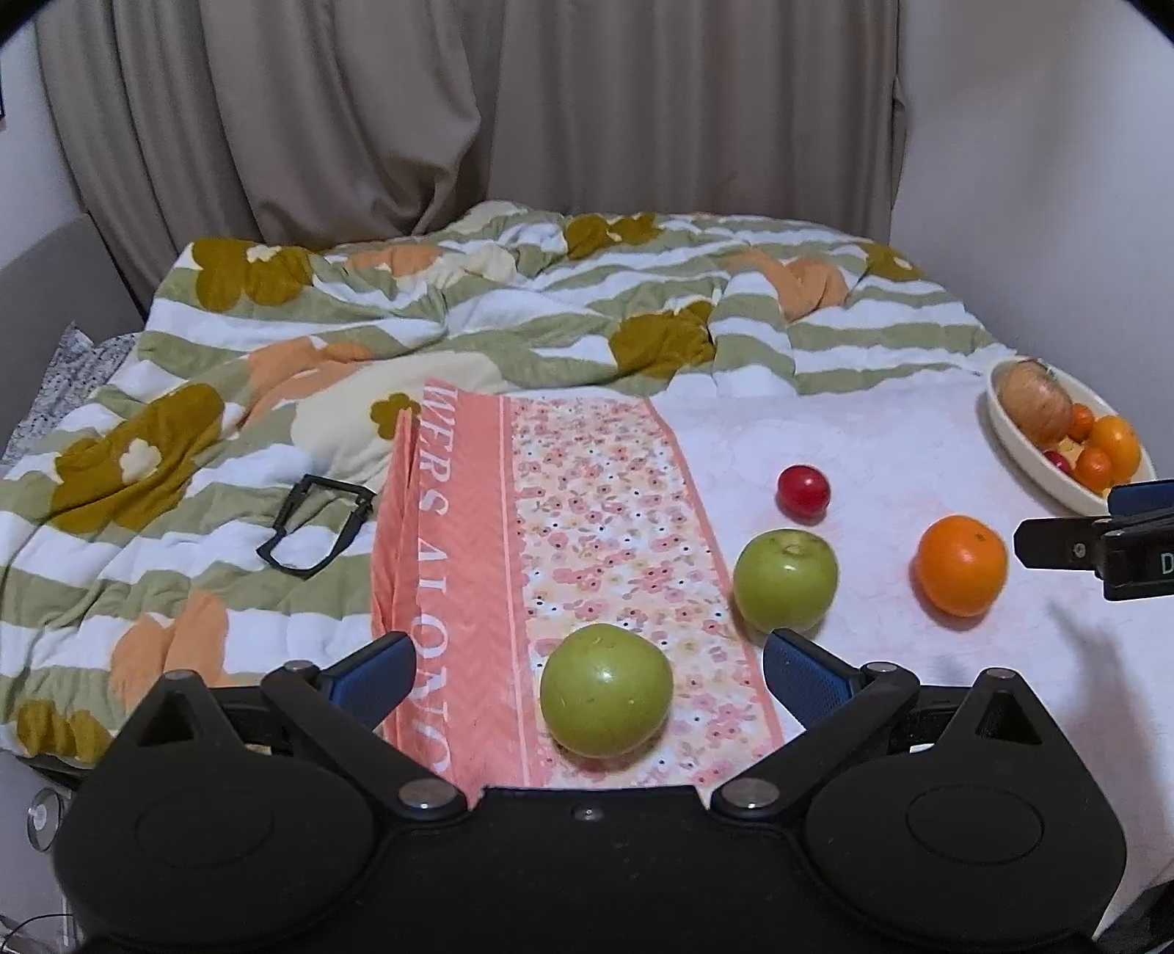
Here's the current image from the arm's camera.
**Question:** is the green apple at 605,693 thinner than 0.1m across
**Answer:** yes

